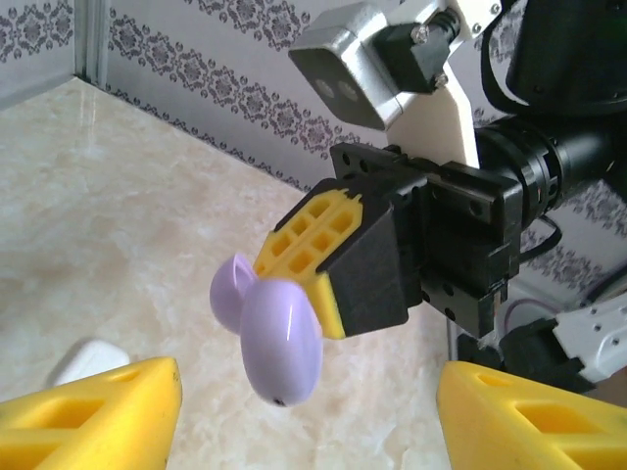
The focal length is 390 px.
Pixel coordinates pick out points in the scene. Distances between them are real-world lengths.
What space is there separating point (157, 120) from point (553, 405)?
68.1 centimetres

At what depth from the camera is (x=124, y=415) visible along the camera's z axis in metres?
0.064

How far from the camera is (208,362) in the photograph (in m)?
0.397

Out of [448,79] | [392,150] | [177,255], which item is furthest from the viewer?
[177,255]

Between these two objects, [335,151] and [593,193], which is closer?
[335,151]

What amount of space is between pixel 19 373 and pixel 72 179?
0.256 meters

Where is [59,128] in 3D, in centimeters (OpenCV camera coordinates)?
(-34.9, -15.5, 53.8)

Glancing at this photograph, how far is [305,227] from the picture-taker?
176 millimetres

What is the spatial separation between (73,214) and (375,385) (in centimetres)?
41.2

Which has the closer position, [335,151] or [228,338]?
[335,151]

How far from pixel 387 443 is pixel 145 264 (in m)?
0.336

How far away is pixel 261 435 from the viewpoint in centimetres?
36.9

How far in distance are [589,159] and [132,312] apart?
1.322 feet

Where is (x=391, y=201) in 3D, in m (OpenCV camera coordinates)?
(0.033, -0.015, 0.152)

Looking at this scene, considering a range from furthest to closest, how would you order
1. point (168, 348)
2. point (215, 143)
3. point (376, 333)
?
point (215, 143), point (376, 333), point (168, 348)

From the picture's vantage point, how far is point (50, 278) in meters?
0.390

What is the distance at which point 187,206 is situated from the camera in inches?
21.07

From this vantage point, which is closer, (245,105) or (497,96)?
(497,96)

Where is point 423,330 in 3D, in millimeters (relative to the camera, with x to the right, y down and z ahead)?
(168, 132, 552)

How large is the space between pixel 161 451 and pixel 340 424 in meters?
0.369

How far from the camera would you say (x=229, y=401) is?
1.241ft

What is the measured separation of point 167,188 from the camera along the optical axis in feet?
1.783

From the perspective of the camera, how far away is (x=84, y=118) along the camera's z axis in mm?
573
